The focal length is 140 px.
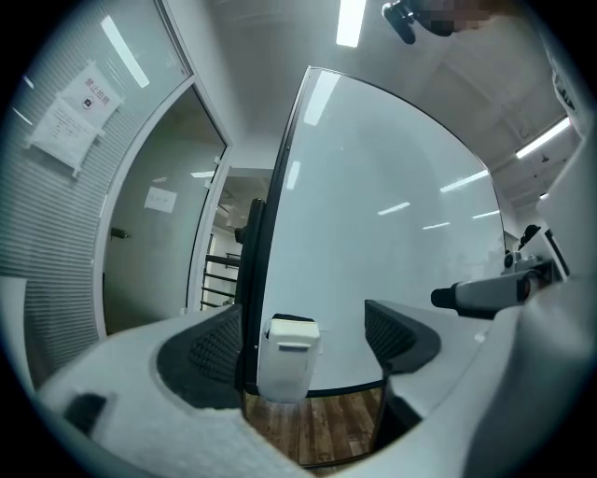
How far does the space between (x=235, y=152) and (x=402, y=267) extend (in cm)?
196.6

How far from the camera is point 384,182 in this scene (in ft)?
0.815

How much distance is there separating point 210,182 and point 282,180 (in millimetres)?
1578

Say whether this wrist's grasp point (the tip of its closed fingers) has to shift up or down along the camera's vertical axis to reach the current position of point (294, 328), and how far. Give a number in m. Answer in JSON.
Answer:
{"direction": "down", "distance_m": 0.042}

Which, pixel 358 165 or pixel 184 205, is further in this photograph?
pixel 184 205

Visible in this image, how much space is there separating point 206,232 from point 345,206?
60.50 inches

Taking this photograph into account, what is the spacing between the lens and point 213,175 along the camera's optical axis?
1.366 meters

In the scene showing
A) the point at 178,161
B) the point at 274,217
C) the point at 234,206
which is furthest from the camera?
the point at 234,206

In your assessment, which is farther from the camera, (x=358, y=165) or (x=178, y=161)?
(x=178, y=161)

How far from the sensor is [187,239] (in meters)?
1.200

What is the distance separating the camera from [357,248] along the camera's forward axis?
0.220m

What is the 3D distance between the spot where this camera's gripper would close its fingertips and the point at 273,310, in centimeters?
10.6

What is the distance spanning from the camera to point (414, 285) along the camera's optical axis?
22.3 cm

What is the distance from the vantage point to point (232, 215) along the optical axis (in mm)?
2938

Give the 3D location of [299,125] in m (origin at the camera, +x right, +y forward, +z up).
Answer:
(-0.001, 0.246, 0.233)

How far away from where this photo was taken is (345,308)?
7.97 inches

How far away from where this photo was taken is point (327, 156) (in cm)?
24.1

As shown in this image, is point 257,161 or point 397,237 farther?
point 257,161

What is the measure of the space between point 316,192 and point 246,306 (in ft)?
0.671

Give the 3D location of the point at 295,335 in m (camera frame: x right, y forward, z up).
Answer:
(-0.005, 0.127, -0.100)

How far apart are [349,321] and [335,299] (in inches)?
1.85

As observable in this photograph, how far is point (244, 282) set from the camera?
7.11 inches

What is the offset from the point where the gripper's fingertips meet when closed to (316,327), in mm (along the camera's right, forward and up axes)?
(10, 32, -47)

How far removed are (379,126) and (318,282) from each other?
402mm

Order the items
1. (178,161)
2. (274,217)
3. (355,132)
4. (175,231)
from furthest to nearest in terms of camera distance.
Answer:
(175,231), (178,161), (355,132), (274,217)

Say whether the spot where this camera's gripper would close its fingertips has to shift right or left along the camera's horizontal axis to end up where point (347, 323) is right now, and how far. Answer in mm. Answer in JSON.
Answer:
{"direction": "right", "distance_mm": 67}

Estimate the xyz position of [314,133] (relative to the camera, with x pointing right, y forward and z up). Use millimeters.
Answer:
(29, 247, 211)
